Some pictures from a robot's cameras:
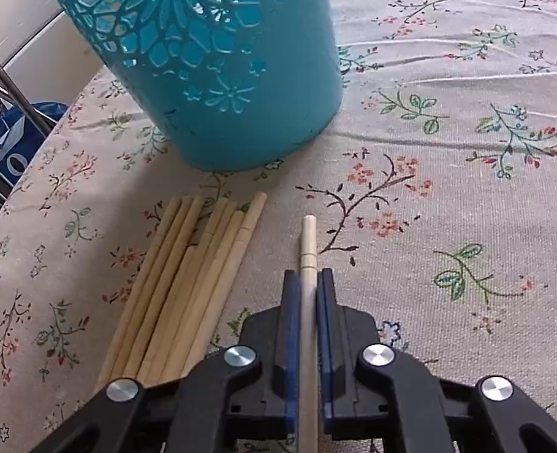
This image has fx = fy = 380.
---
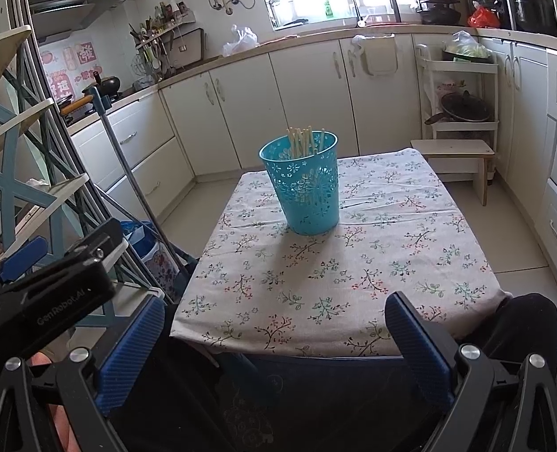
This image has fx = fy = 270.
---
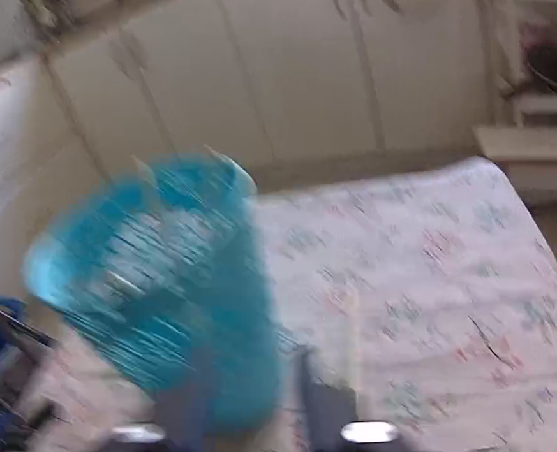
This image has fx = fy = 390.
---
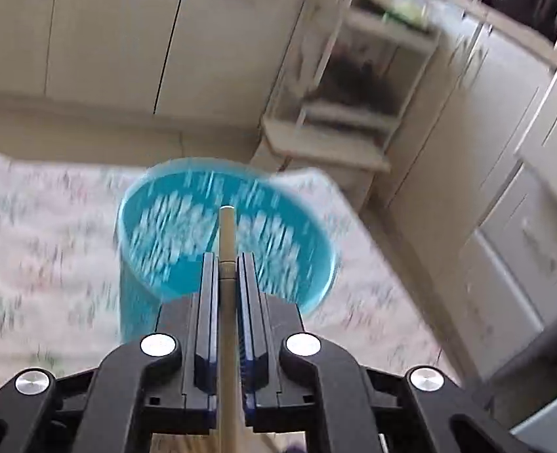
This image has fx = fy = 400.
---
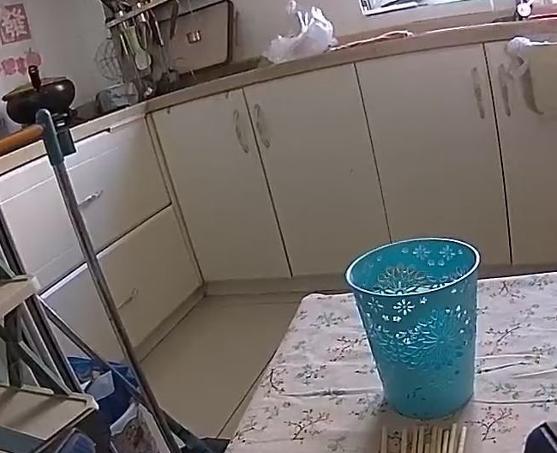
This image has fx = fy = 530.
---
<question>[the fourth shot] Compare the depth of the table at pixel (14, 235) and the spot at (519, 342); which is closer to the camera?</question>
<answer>The table at pixel (14, 235).</answer>
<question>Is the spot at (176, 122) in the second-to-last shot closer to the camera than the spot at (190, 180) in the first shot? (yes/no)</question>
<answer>No.</answer>
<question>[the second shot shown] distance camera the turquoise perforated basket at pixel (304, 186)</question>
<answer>43.0 centimetres.</answer>
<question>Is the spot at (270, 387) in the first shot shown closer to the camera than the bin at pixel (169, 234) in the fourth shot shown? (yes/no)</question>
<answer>Yes.</answer>
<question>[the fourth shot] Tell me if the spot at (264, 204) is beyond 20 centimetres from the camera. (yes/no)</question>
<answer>Yes.</answer>
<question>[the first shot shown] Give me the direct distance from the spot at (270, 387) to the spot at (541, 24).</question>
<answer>24.6 centimetres.</answer>
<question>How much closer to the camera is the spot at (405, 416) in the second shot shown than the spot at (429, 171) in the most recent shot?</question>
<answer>99.4 centimetres.</answer>
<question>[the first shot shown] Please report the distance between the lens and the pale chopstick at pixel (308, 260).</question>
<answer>13.6 centimetres.</answer>
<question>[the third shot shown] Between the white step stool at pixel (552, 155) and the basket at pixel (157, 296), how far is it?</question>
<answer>87.0 centimetres.</answer>
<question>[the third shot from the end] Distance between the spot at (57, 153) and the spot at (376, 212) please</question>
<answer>133.6 centimetres.</answer>
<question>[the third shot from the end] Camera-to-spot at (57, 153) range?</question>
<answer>131.7 centimetres.</answer>
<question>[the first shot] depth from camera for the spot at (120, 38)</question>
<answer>11.8 centimetres.</answer>
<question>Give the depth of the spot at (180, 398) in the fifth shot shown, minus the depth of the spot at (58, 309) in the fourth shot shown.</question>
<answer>113.2 centimetres.</answer>
